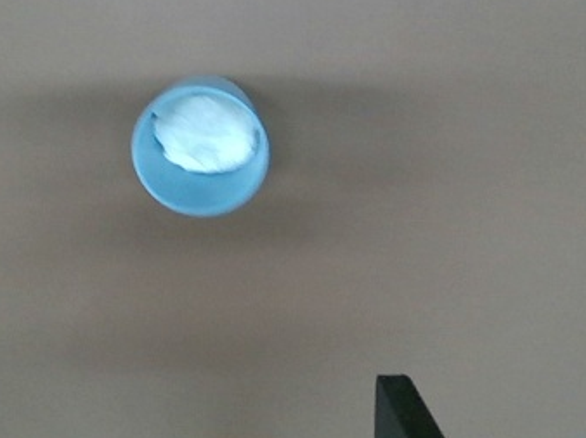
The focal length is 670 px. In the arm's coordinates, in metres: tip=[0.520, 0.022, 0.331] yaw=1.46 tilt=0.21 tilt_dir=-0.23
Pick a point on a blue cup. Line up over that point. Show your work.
Blue cup: at (195, 194)
Where the gripper would land: (216, 105)
Error right in the picture ~ -0.014 m
Error up in the picture ~ -0.054 m
Picture right, in the arm's axes = (cos(yaw), sin(yaw)) = (cos(1.46), sin(1.46)) = (0.111, 0.994)
Picture up, in the arm's axes = (-sin(yaw), cos(yaw)) = (-0.994, 0.111)
Move = error right * picture right + error up * picture up = -0.014 * (0.111, 0.994) + (-0.054) * (-0.994, 0.111) = (0.052, -0.020) m
Target = tip + move = (0.520, 0.022) + (0.052, -0.020) = (0.572, 0.002) m
Length of the move = sqrt(0.052**2 + (-0.020)**2) = 0.056 m
Lined up to begin with (within 0.02 m)? 0.056 >= 0.02, so no
